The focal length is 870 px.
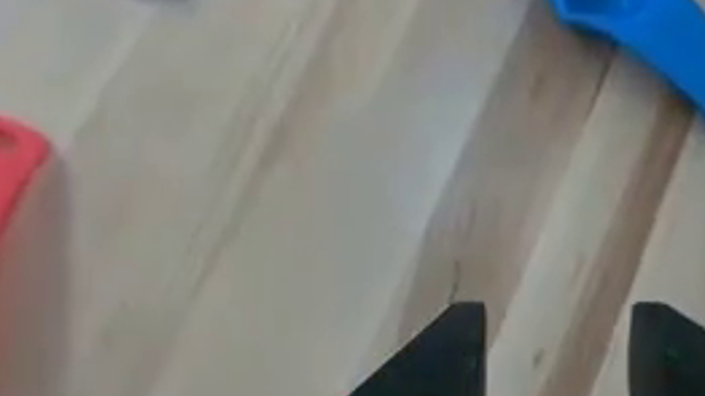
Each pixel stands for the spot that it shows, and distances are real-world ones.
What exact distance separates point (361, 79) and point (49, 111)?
12.0 cm

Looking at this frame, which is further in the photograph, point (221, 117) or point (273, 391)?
point (221, 117)

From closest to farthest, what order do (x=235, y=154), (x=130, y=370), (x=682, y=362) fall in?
(x=682, y=362), (x=130, y=370), (x=235, y=154)

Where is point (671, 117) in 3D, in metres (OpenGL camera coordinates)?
(0.142, 0.036, -0.372)

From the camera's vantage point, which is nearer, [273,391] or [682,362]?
[682,362]

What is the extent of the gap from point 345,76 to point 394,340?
11.0cm

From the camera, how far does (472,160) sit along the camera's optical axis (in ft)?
1.181

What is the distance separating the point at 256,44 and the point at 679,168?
187 millimetres

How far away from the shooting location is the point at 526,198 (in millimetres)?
358

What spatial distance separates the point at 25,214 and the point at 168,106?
6.5 centimetres

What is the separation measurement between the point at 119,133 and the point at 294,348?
0.350 ft

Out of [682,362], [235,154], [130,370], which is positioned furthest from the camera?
[235,154]

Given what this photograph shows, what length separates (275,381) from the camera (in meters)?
0.332

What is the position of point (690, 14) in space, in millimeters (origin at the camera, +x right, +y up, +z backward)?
(147, 80, -362)

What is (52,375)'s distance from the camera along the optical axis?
0.327 m

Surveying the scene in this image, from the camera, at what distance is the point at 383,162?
0.357 metres

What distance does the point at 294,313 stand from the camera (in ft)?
1.111

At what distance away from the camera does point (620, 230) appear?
357 millimetres

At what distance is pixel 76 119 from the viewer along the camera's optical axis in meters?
0.352

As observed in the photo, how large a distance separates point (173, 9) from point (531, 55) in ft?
0.491

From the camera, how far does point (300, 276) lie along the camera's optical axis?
13.49 inches

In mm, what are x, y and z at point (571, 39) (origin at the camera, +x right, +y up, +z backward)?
(98, 71, -378)
